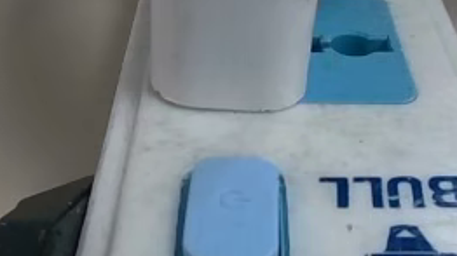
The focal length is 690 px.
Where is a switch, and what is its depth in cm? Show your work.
Pixel: (231, 232)
Edge pixels: (182, 223), (283, 223)
Span in pixels = 283 - 182 = 101 px
True span ≈ 1.1 cm
Depth = focal length · true span / span in pixels = 690 · 1.1 / 101 = 7.5 cm
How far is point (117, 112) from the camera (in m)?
0.10
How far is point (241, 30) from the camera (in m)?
0.09
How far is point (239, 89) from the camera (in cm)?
9.5
